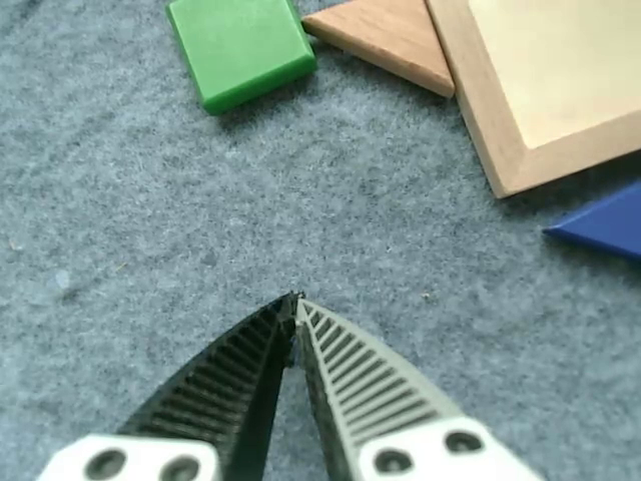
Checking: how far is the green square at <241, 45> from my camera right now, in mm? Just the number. 130
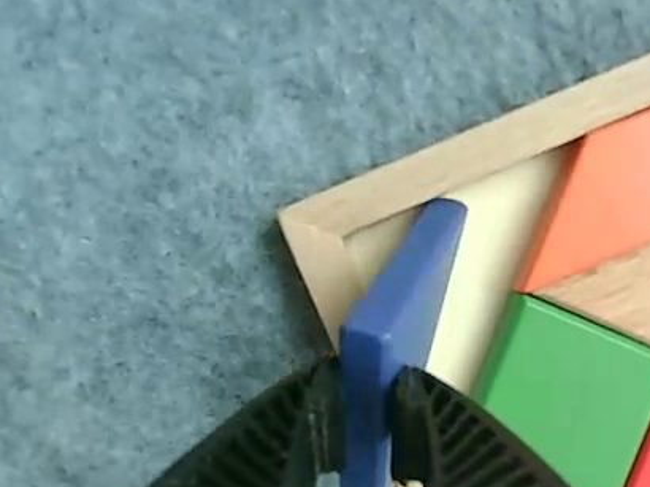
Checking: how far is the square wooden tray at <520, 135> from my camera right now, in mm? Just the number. 140
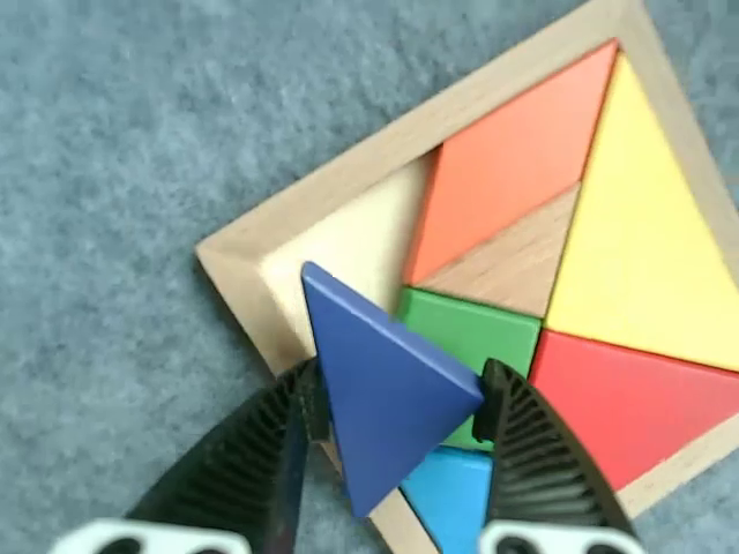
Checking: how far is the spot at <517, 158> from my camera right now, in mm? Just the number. 126
